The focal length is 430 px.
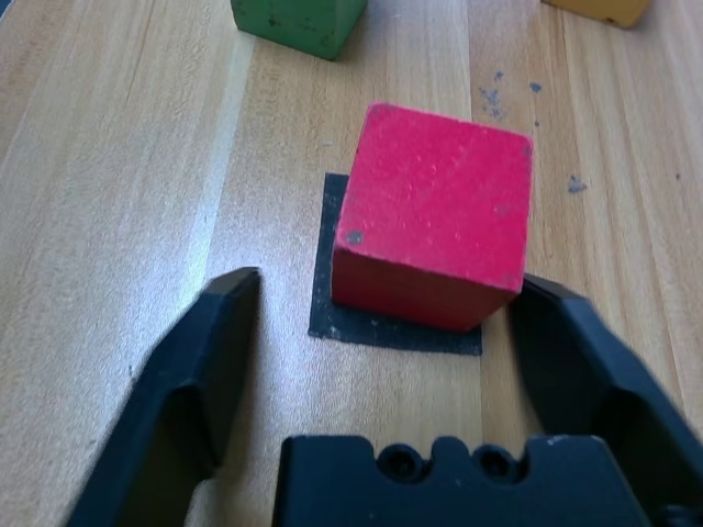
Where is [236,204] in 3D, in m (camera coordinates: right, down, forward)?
(-0.035, -0.019, 0.138)

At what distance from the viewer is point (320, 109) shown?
0.510ft

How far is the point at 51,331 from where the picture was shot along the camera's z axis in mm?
119

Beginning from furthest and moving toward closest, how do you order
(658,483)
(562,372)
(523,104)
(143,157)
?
(523,104) > (143,157) > (562,372) > (658,483)

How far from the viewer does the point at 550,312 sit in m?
0.106

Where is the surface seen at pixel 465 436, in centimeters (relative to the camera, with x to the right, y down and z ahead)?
(3.2, 4.6, 11.5)

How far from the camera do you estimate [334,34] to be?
0.153 metres

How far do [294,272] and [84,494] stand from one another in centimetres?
7.9

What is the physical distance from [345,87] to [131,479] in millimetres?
141

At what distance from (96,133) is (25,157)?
0.075 ft

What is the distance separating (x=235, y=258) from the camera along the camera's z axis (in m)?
0.131

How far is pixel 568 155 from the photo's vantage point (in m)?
0.154

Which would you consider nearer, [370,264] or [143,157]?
[370,264]

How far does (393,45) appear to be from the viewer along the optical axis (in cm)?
17.0

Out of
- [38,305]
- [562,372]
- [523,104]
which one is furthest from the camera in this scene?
[523,104]

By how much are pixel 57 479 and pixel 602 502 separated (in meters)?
0.118

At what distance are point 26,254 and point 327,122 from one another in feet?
0.341

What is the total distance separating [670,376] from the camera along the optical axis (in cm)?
12.5

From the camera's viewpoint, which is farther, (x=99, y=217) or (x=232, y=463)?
(x=99, y=217)

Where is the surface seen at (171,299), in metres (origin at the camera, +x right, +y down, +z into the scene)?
(-0.050, 0.010, 0.125)

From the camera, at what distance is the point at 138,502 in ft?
0.211

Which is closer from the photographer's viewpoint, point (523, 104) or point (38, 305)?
point (38, 305)

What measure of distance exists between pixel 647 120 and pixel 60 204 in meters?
0.210
